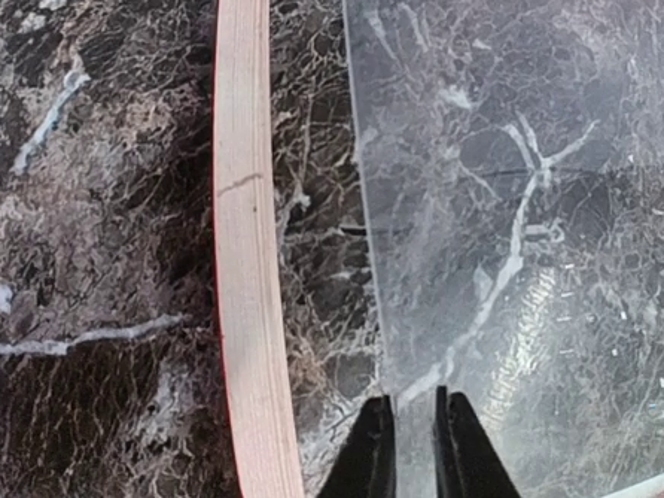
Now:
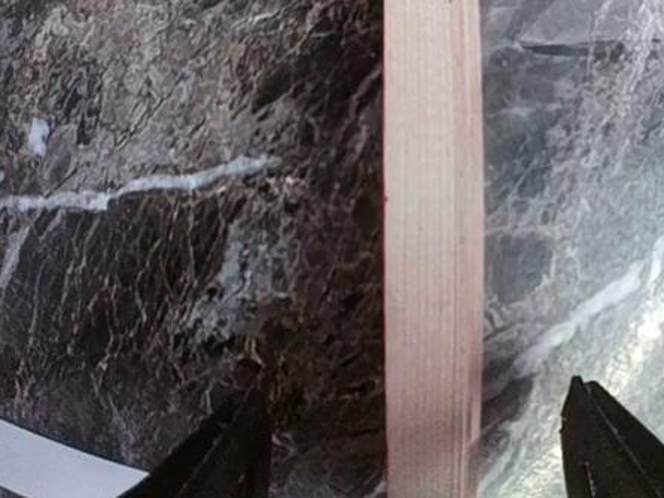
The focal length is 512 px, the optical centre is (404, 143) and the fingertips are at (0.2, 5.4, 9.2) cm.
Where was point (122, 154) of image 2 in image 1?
[76, 313]
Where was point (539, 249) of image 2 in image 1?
[366, 361]
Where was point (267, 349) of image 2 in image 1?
[194, 445]
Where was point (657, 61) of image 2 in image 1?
[437, 231]
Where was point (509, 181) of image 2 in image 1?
[341, 320]
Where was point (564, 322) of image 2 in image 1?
[392, 406]
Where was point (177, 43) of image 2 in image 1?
[111, 234]
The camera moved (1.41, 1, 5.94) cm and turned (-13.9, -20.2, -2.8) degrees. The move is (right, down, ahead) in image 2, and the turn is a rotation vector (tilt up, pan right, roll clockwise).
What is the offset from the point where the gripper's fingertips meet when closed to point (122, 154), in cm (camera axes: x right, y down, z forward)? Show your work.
Same point in image 1: (76, 313)
Lens distortion: too large to triangulate
Depth by eye ≈ 10.4 cm
Right of the camera ≈ -6.4 cm
Down from the camera ≈ 0.2 cm
From the fingertips = (right, down, depth) - fingertips = (-6.4, 0.2, 10.4) - (0.2, 5.4, 9.2) = (-6.6, -5.2, 1.2) cm
Between the fingers? no
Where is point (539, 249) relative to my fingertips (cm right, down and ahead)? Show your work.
Same point in image 1: (366, 361)
Lens distortion: too large to triangulate
Depth by eye ≈ 10.8 cm
Right of the camera ≈ 3.0 cm
Down from the camera ≈ 2.3 cm
From the fingertips = (right, down, depth) - fingertips = (3.0, 2.3, 10.8) - (0.2, 5.4, 9.2) = (2.8, -3.1, 1.6) cm
Between the fingers? no
